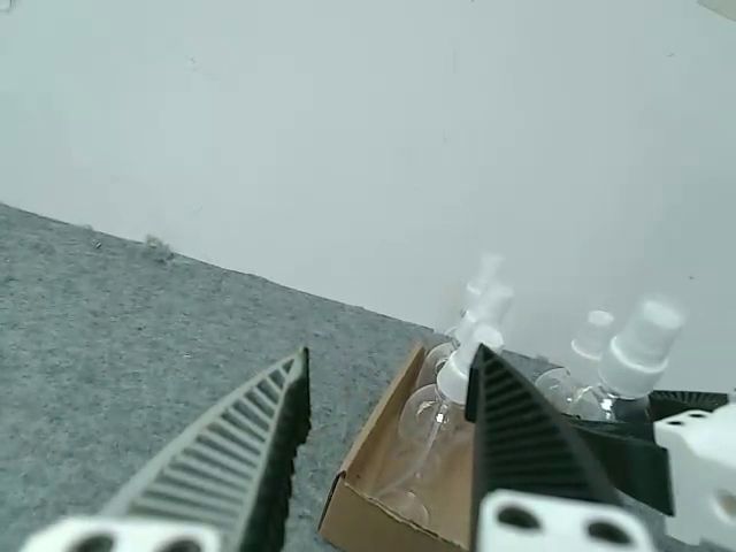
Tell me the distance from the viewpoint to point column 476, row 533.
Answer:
It's roughly 7.4 cm from the lens.
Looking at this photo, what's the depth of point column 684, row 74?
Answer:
The depth is 44.9 cm.
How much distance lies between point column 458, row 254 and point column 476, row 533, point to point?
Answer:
About 48.2 cm.
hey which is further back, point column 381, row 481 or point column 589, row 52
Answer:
That would be point column 589, row 52.
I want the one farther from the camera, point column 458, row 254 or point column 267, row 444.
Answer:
That would be point column 458, row 254.
